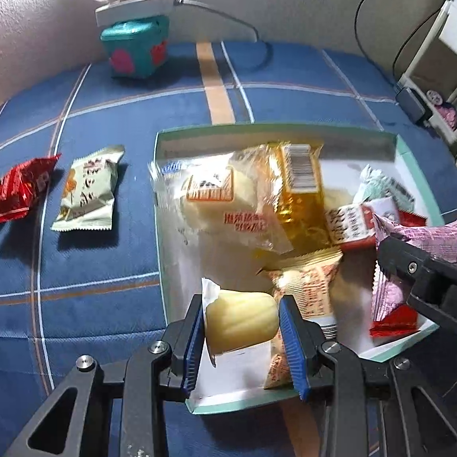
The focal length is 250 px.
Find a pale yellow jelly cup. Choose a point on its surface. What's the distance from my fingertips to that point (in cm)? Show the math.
Where the fingertips would meet: pixel (240, 302), depth ≈ 13.1 cm
Pale yellow jelly cup: pixel (240, 318), depth ≈ 10.9 cm
Forward = object depth - fingertip depth = 10.9 - 13.1 = -2.2 cm
Right of the fingertips ≈ 0.0 cm
Down from the fingertips ≈ 0.2 cm
Distance = √(forward² + right² + down²) = √((-2.2)² + 0.0² + 0.2²) = 2.2 cm
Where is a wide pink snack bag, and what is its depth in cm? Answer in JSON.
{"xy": [437, 237], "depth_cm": 11.1}
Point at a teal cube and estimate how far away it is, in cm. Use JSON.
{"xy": [135, 47], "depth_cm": 21.9}
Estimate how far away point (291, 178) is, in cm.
17.9
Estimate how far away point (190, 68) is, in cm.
28.8
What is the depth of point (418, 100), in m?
0.296
